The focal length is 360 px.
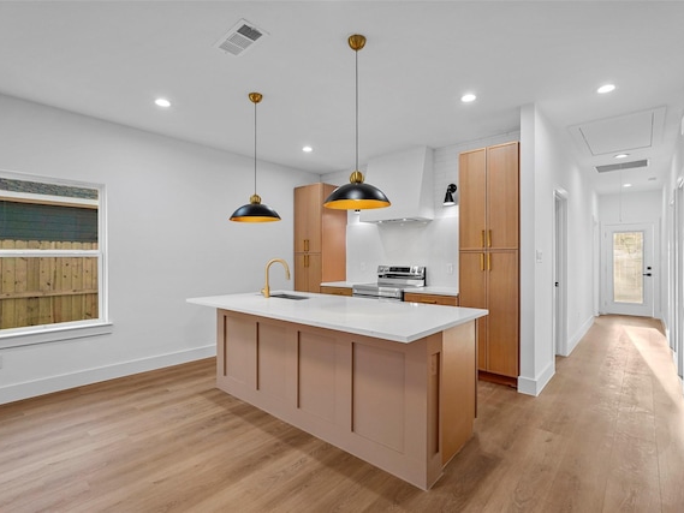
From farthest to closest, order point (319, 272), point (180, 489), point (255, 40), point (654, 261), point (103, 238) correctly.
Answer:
point (654, 261), point (319, 272), point (103, 238), point (255, 40), point (180, 489)

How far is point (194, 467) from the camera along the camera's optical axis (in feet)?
7.41

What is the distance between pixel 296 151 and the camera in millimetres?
5063

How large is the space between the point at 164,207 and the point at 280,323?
2474 millimetres

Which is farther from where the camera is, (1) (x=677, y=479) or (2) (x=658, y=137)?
(2) (x=658, y=137)

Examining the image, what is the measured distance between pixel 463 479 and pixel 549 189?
3115mm

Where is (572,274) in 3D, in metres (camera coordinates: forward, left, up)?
(5.02, -3.30, -0.26)

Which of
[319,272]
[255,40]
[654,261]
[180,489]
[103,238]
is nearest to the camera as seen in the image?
[180,489]

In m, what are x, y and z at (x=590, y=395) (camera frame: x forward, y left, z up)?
(3.30, -2.34, -1.31)

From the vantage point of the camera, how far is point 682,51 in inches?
96.0

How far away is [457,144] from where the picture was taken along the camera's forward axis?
15.0 feet

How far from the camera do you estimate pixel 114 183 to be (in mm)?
3943

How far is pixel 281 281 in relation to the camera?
5820 mm

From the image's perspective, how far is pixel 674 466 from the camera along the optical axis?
7.18 feet

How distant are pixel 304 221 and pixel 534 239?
3473 mm

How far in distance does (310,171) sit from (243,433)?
4494 millimetres

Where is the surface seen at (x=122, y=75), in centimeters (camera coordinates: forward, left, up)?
(292, 178, 147)

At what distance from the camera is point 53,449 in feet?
8.18

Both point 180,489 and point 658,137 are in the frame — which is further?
point 658,137

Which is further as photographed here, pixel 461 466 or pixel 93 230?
pixel 93 230

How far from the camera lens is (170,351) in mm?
4364

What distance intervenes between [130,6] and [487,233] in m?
3.44

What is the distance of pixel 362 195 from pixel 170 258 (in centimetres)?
299
